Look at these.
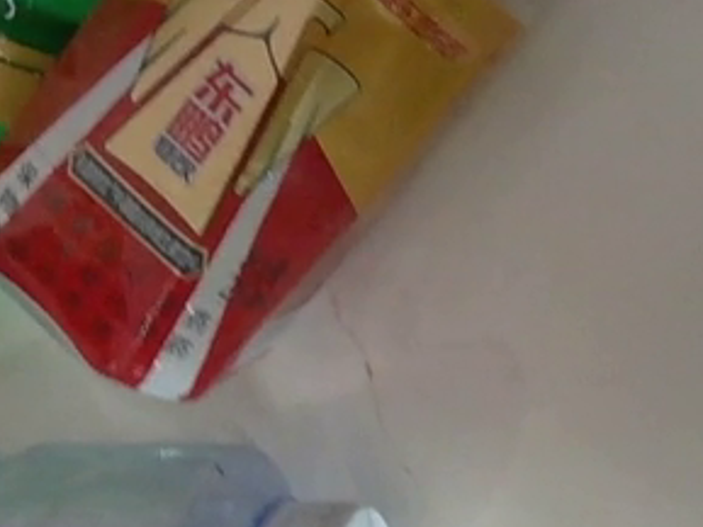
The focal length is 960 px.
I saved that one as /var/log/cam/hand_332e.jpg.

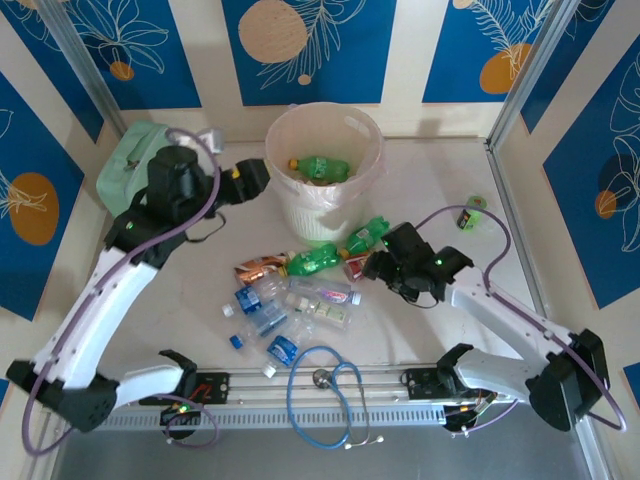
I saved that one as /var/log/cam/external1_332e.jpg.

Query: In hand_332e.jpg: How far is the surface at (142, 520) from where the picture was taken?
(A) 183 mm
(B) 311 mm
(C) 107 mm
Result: A
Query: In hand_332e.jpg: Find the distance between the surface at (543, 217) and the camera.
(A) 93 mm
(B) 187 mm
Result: B
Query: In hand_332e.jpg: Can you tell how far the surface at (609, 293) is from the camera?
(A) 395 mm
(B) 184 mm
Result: B
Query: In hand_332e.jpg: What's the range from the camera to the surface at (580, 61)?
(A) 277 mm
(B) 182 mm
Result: B
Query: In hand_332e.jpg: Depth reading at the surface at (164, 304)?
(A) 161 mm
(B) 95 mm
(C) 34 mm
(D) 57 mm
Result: A
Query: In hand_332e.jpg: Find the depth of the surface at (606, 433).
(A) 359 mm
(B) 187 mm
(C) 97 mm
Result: B
